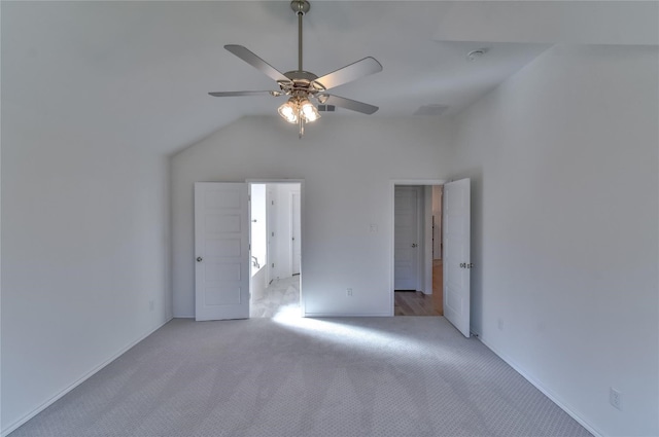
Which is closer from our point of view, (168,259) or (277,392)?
(277,392)

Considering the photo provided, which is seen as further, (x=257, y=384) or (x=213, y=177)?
(x=213, y=177)

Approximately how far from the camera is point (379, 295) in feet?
13.2

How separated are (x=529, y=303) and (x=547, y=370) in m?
0.53

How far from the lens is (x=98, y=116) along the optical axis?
2.48 m

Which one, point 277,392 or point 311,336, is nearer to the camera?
point 277,392

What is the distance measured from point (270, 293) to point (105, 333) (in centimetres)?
269

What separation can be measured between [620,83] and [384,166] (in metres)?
2.50

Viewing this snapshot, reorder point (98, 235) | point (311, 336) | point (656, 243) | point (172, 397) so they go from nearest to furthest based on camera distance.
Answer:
1. point (656, 243)
2. point (172, 397)
3. point (98, 235)
4. point (311, 336)

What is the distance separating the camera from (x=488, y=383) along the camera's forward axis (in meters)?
2.46

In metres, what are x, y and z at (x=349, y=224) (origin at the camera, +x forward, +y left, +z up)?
(4.02, -0.29, -0.09)

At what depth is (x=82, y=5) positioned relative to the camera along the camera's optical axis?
160cm

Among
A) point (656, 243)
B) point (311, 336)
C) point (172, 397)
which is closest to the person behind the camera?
point (656, 243)

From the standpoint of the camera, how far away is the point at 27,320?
2.04m

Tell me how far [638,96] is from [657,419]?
1.87 meters

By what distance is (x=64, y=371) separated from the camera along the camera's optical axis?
7.61 feet

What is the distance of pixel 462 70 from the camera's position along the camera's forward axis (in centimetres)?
261

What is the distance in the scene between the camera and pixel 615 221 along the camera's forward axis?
1.77 metres

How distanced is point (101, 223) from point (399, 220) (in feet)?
14.7

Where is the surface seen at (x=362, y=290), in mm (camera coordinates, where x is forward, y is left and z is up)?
(4027, -486, -1047)

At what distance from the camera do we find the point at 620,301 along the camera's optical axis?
175 cm

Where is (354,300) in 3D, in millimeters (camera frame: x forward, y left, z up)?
(4027, -367, -1197)

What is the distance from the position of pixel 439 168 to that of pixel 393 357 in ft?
8.64
